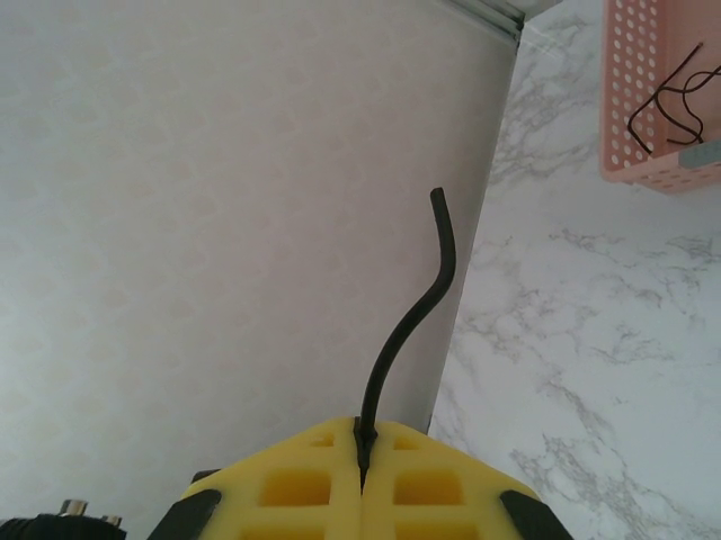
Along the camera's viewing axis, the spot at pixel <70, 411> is 0.515 meters out.
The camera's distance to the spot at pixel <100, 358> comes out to 0.523 meters.
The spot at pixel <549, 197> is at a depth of 0.546 meters.
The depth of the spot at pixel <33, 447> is 0.503 meters.
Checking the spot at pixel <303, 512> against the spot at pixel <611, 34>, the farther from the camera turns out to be the spot at pixel <611, 34>.
